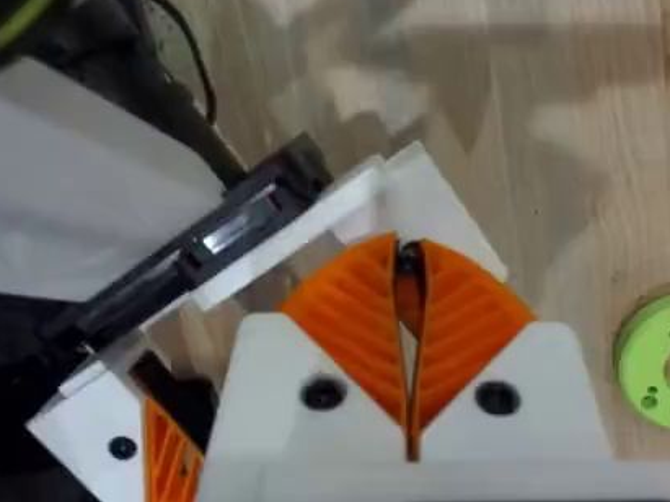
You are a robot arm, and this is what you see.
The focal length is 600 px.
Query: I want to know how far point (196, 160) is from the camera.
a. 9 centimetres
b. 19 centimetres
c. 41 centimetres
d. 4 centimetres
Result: b
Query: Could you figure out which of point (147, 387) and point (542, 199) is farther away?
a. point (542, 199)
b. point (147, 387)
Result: a
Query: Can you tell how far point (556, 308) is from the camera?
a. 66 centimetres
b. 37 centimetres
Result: b
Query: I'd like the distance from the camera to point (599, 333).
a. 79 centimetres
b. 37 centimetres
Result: b
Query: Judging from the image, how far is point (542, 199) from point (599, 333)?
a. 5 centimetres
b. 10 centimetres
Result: b
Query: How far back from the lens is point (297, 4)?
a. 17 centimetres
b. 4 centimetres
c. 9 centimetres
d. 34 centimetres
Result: d
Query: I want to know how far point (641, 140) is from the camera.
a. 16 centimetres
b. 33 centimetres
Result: b
